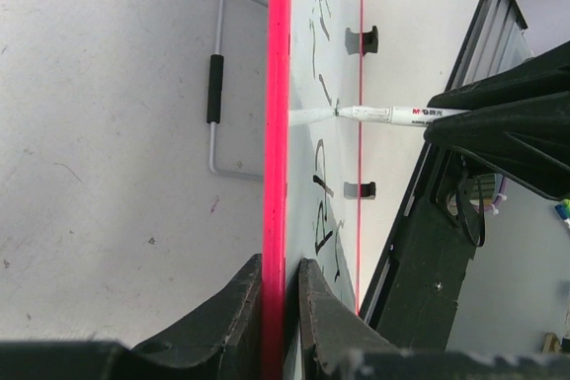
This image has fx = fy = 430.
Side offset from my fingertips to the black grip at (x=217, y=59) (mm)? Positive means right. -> -60
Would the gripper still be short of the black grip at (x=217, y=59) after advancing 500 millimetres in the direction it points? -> No
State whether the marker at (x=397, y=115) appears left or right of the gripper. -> right
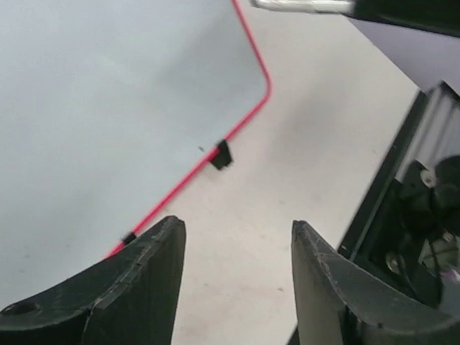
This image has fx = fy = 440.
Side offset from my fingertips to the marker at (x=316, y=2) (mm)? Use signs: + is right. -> 37
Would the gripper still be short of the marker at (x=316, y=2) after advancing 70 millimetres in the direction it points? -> Yes
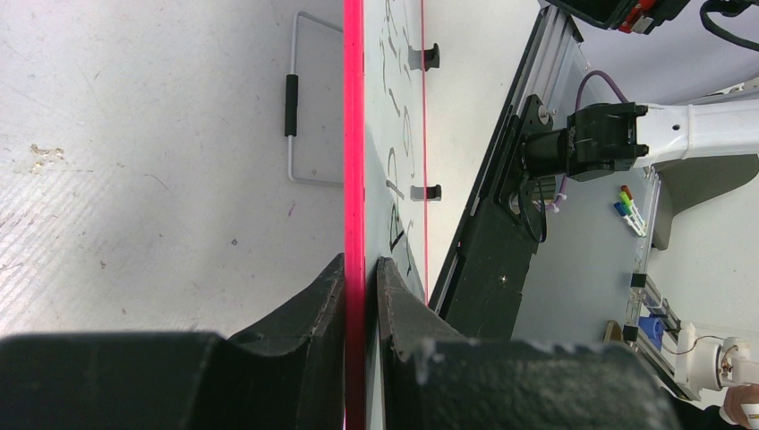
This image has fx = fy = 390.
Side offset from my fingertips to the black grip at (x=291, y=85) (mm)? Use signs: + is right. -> -73
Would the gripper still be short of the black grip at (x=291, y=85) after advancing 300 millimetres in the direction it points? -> No
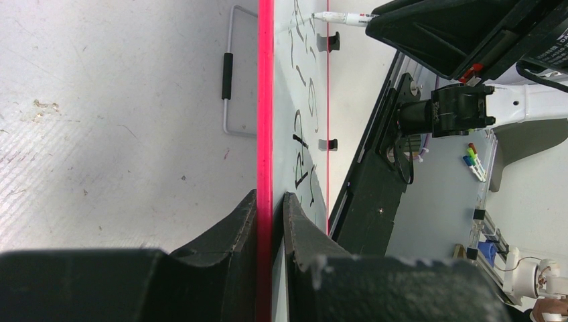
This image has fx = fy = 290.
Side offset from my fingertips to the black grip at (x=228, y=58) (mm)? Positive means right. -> -60
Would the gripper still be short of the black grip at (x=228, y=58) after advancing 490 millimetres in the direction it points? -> No
